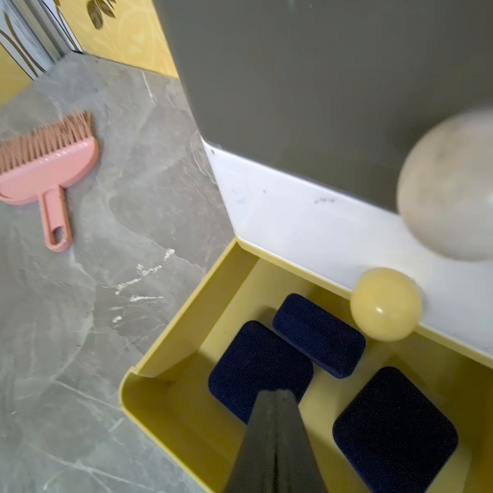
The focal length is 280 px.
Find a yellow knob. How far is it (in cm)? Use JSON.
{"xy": [386, 295], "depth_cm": 11.5}
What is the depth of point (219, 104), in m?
0.097
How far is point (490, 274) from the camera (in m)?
0.092
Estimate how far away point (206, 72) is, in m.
0.089
